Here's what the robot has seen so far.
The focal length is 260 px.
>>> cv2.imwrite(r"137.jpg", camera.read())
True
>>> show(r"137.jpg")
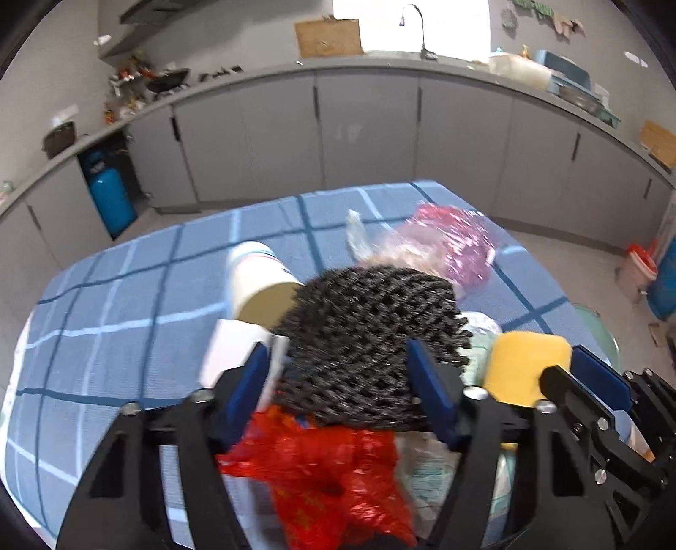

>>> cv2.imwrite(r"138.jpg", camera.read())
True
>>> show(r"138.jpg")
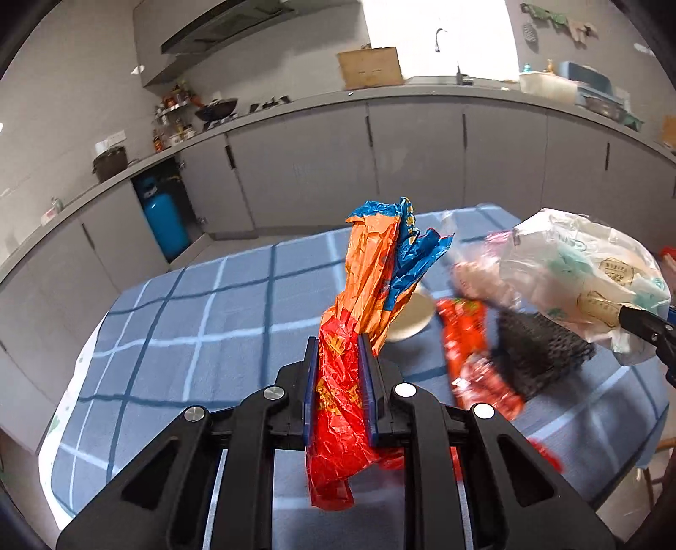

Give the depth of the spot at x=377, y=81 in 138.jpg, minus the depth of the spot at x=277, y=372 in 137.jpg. 1.058m
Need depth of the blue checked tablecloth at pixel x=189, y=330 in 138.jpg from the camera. ~0.342m
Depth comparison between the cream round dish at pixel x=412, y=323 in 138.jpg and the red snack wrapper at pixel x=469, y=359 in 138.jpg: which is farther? The cream round dish
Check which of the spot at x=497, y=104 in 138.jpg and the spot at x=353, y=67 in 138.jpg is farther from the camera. The spot at x=353, y=67 in 138.jpg
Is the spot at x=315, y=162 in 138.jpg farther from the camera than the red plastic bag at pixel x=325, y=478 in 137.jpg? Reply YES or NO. YES
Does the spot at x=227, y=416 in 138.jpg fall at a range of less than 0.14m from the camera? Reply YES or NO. YES
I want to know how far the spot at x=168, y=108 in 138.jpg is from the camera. ~1.476m
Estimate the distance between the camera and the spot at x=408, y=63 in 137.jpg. ~0.730m
